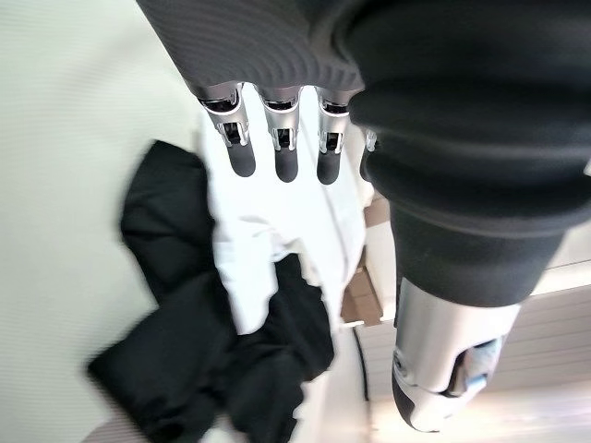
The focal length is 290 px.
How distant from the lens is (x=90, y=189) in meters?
0.216

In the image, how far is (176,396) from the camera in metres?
0.223

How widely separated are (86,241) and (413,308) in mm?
230

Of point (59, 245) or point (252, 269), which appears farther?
point (252, 269)

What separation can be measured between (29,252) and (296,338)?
0.842ft

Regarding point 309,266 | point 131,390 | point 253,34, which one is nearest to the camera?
point 253,34

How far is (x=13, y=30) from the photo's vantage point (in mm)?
190

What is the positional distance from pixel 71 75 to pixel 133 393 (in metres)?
0.242

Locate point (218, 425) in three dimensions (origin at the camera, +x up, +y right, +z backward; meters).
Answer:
(-0.170, -0.078, -0.261)

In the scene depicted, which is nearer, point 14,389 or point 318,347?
point 14,389

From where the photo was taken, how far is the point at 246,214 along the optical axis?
0.943 feet

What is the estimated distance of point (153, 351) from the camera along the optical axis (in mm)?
216

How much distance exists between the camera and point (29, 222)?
0.183m

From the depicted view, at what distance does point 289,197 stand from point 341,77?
20.10 inches

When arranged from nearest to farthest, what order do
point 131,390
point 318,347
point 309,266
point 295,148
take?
point 295,148, point 131,390, point 318,347, point 309,266

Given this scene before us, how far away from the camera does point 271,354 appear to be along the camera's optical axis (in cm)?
29.1

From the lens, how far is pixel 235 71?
78mm

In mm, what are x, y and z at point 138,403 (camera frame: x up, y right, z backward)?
(-117, -117, -203)

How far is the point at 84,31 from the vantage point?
0.780ft

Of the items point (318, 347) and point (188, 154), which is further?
point (318, 347)

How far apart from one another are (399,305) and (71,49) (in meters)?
0.305

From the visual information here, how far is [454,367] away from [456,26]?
0.210 feet

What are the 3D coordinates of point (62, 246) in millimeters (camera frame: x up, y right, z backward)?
(-7, -164, -195)
